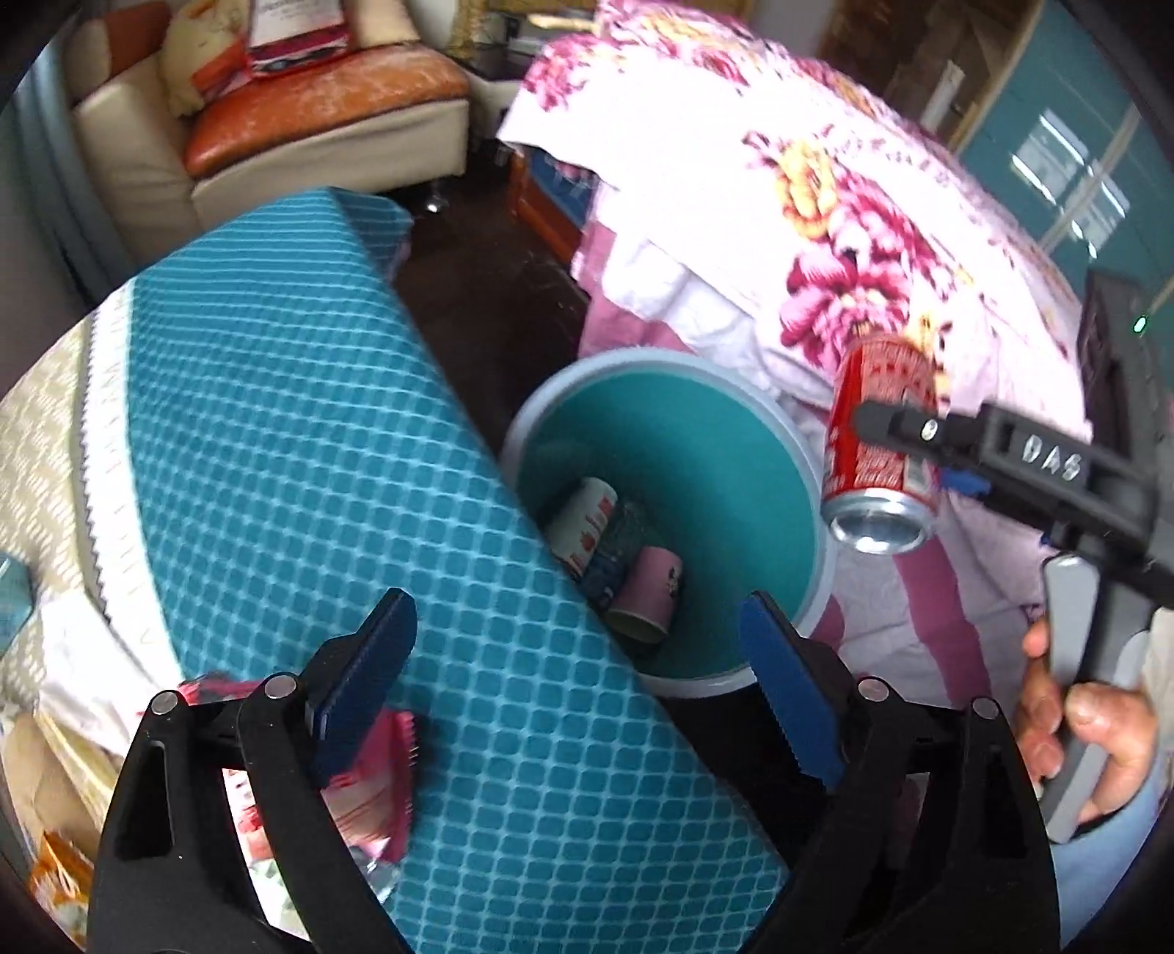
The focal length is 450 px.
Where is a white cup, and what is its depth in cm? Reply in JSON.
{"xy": [588, 525], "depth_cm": 42.8}
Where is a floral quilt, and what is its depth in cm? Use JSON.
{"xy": [808, 221], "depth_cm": 28.6}
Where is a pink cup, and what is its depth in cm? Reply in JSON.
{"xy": [650, 591], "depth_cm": 44.9}
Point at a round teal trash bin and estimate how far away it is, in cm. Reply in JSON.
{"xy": [734, 434], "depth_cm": 35.5}
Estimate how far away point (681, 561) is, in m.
0.483
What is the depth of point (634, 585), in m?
0.452
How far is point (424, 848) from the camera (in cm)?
12.8
